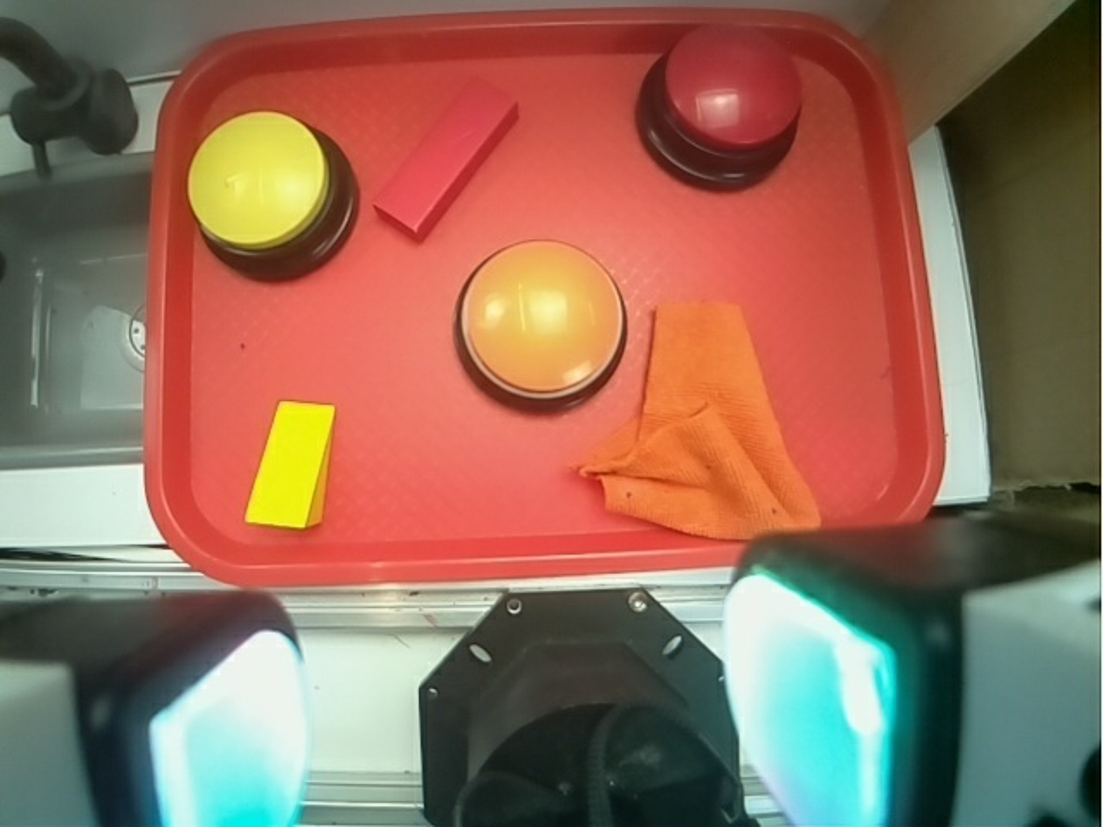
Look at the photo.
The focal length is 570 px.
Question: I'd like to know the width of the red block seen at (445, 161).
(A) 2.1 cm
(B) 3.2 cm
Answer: B

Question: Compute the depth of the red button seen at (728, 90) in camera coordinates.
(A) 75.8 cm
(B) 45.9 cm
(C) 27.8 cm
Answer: C

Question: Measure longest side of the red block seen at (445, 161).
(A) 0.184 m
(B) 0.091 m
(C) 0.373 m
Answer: B

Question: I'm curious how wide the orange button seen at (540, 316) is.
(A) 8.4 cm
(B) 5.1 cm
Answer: A

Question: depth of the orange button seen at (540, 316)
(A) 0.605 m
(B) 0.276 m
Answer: B

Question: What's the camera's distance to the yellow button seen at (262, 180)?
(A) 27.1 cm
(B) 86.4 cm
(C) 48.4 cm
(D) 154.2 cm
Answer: A

